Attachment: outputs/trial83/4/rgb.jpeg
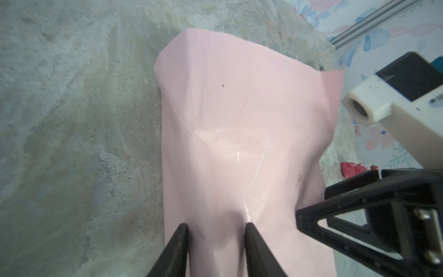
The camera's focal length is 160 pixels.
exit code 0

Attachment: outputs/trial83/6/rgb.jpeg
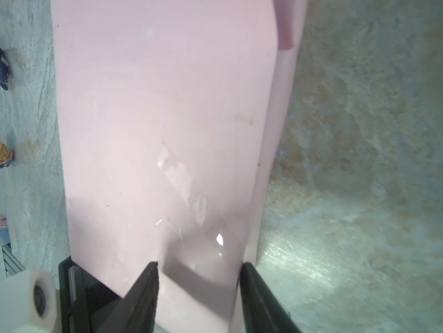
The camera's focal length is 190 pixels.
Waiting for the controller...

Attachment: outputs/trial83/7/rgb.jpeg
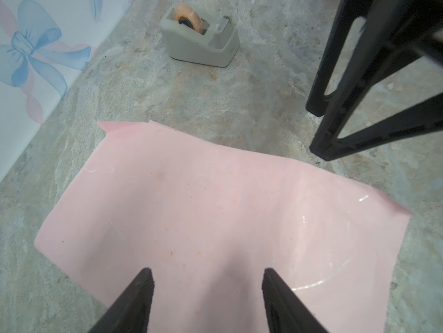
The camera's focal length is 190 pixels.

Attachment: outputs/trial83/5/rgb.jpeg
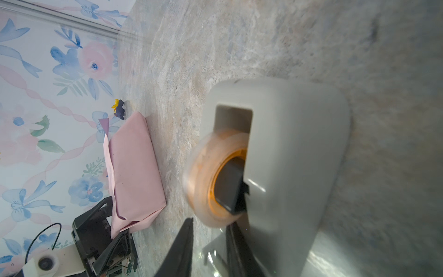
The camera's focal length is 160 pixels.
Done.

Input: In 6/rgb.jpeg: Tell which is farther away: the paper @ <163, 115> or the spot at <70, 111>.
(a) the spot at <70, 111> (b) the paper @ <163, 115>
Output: (a)
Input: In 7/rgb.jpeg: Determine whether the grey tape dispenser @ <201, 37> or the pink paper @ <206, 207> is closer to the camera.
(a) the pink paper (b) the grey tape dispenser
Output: (a)
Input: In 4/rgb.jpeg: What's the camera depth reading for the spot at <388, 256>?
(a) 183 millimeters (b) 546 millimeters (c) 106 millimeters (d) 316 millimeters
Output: (c)
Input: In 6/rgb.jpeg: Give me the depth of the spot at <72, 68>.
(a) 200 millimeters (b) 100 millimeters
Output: (b)
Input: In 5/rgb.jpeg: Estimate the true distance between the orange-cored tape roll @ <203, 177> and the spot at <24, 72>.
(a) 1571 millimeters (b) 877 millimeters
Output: (b)
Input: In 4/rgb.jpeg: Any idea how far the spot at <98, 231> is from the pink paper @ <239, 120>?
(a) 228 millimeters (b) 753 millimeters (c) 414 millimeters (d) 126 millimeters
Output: (d)
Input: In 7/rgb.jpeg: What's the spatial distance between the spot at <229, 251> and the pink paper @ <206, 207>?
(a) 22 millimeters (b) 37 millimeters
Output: (b)
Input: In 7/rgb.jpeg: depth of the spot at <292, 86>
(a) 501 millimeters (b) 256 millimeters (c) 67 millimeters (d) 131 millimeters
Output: (b)
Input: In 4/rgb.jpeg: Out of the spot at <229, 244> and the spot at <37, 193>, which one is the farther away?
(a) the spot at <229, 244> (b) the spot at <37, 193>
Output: (b)
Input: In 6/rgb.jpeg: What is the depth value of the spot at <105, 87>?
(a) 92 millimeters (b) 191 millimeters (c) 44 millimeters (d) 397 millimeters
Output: (a)
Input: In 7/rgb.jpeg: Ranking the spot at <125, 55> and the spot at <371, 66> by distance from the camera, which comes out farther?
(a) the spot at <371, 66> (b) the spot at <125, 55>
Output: (b)
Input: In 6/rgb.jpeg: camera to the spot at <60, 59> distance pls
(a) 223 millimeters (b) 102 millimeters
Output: (b)
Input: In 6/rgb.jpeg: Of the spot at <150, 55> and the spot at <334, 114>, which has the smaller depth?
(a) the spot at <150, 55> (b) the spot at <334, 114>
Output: (a)
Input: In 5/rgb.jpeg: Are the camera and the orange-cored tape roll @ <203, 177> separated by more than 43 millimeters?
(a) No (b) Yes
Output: (b)
